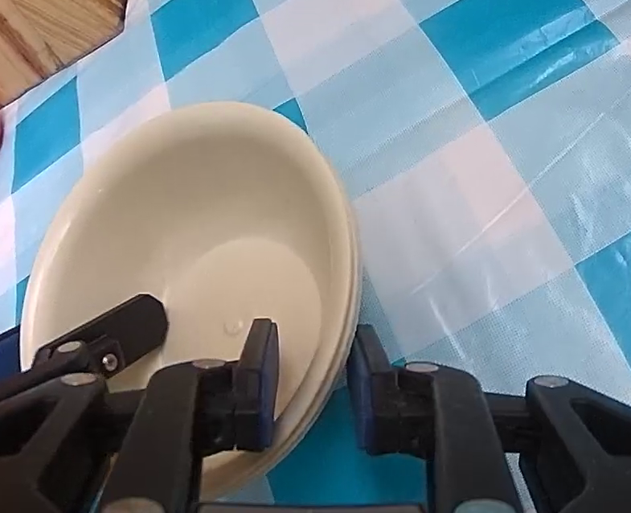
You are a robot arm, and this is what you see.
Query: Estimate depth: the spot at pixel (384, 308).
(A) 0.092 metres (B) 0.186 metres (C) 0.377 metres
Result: (B) 0.186 metres
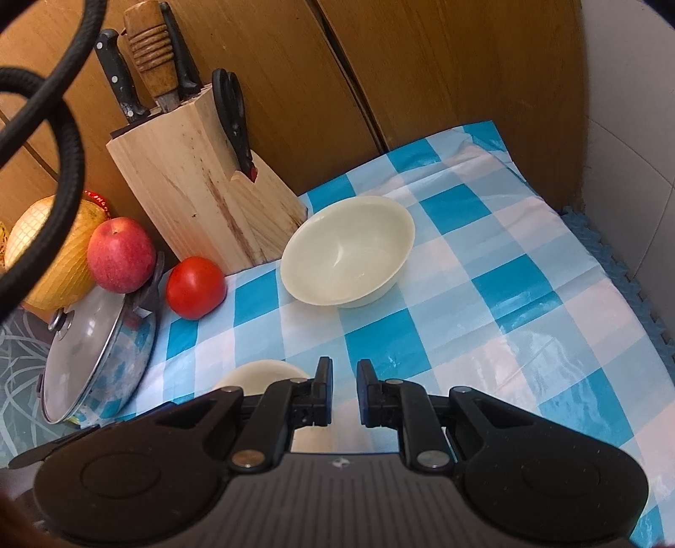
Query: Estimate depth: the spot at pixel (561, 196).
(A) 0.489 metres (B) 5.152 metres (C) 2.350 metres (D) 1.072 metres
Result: (A) 0.489 metres
